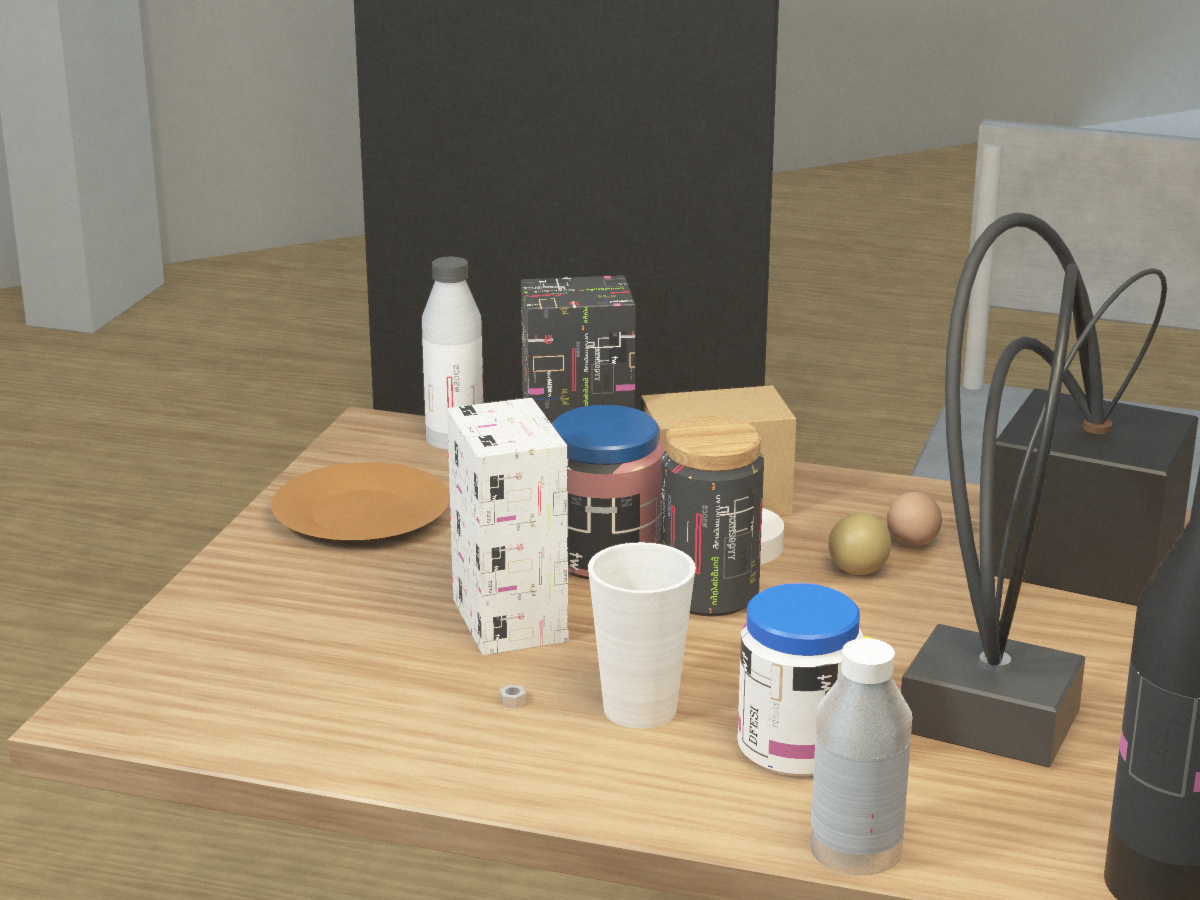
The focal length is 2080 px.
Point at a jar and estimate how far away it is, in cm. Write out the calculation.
Pixel: (790, 671)
Edge pixels: (754, 761), (818, 585)
Size in pixels = √((818 − 754)² + (761 − 585)²) = 187 px
Actual size ≈ 12.0 cm
Distance = focal length × actual size / size in pixels = 2080 × 12.0 / 187 = 133.5 cm
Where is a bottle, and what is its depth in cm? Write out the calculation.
Pixel: (450, 347)
Edge pixels: (423, 353), (481, 351)
Size in pixels = √((481 − 423)² + (353 − 351)²) = 58 px
Actual size ≈ 4.9 cm
Distance = focal length × actual size / size in pixels = 2080 × 4.9 / 58 = 175.7 cm
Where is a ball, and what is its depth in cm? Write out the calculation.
Pixel: (914, 519)
Edge pixels: (887, 519), (941, 519)
Size in pixels = 941 − 887 = 54 px
Actual size ≈ 4.1 cm
Distance = focal length × actual size / size in pixels = 2080 × 4.1 / 54 = 157.9 cm
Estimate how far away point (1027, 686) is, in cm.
135.3
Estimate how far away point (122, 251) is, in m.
4.52
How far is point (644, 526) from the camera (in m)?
1.57
